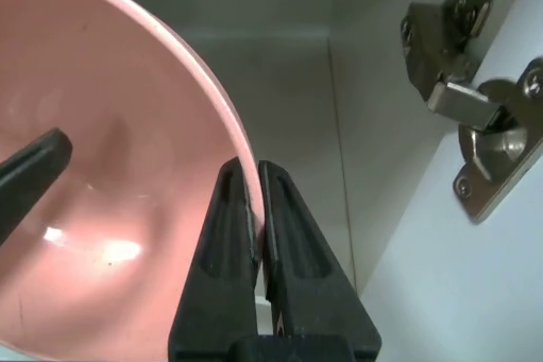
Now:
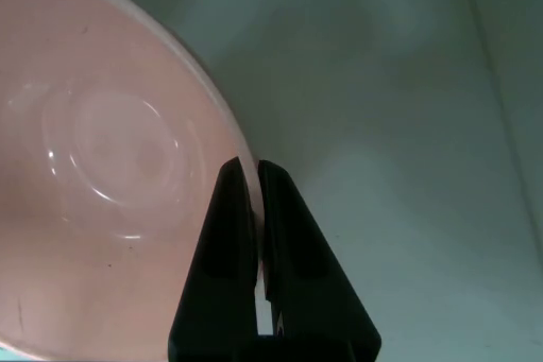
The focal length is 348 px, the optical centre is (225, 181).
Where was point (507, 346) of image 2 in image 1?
hidden
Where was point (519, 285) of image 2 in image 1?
[332, 229]
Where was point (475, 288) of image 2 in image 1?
hidden
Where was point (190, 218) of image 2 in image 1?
[163, 184]
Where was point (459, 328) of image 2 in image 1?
hidden
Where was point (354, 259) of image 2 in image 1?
hidden
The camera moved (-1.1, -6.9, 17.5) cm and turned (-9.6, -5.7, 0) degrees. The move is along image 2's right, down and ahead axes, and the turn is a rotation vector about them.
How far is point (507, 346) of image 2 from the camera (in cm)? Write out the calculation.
Match in image 1: hidden, so can't triangulate
Estimated depth ≈ 17.7 cm
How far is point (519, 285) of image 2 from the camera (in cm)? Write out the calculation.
Match in image 1: (332, 229)
Lens distortion: small
Corrected for the turn = (332, 229) rotated by (9.6, 5.7, 0) degrees = (370, 171)
Shift in x = 370 − 519 = -149 px
Pixels from centre = 370 − 225 = 145 px
Depth = (focal length × move right − pixels from centre × move ahead) ÷ shift = (348 × (-1.1) − 145 × 17.5) ÷ (-149) = (-382.8 − 2537.5) ÷ (-149) = -2920.3 ÷ (-149) = 19.6 cm
